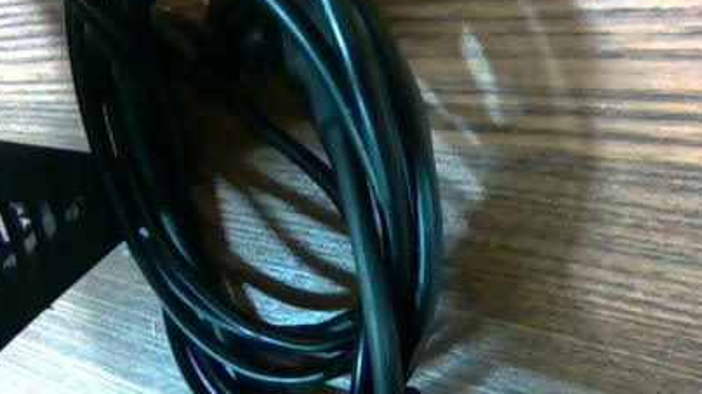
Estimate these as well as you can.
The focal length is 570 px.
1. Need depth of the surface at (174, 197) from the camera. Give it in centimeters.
13 cm
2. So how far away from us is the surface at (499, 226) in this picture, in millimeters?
98 mm
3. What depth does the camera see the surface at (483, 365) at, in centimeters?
11 cm
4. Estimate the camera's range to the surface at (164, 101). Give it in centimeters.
12 cm
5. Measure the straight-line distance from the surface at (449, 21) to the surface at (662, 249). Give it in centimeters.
5 cm
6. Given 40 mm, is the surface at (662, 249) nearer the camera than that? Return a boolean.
false
